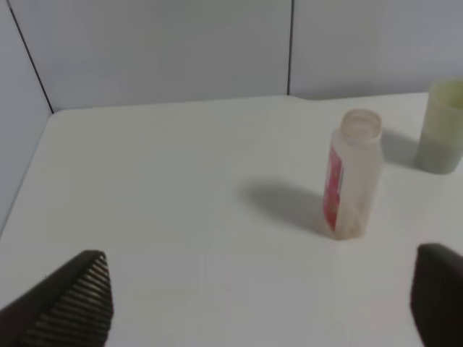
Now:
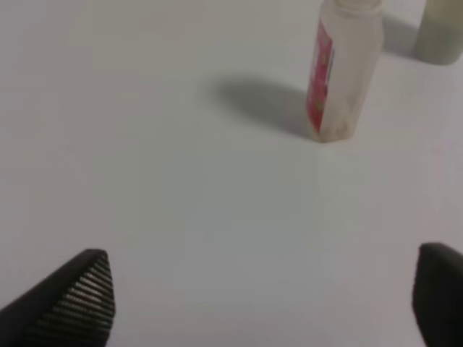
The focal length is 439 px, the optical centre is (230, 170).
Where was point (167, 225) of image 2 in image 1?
[204, 310]
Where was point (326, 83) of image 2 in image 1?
[338, 192]
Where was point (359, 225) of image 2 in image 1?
[370, 316]
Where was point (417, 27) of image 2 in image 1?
[417, 141]
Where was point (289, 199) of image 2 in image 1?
[309, 290]
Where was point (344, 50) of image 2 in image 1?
[352, 168]
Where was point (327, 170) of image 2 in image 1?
[342, 265]
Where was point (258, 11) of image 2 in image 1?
[281, 125]
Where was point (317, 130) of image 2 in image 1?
[333, 228]
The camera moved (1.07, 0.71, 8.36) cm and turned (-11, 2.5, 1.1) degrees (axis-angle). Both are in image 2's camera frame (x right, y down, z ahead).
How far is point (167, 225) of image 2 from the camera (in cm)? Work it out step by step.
Match in image 1: (204, 310)
Lens distortion: small
With the camera's turn undone = (204, 310) rotated by (11, -2.5, -1.1) degrees = (188, 222)
Parallax in x = 188 - 167 = 21 px
Pixels from centre = 188 - 230 = -42 px
Depth = (focal length × move right - pixels from centre × move ahead) / parallax = (439 × 1.07 - (-42) × 8.36) / 21 = (469.73 - (-351.12)) / 21 = 820.85 / 21 = 39.1 cm
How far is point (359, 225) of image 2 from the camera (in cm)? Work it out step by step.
Match in image 1: (370, 316)
Lens distortion: small
With the camera's turn undone = (370, 316) rotated by (11, -2.5, -1.1) degrees = (346, 223)
Parallax in x = 346 - 359 = -13 px
Pixels from centre = 346 - 230 = 116 px
Depth = (focal length × move right - pixels from centre × move ahead) / parallax = (439 × 1.07 - 116 × 8.36) / (-13) = (469.73 - 969.76) / (-13) = -500.03 / (-13) = 38.5 cm
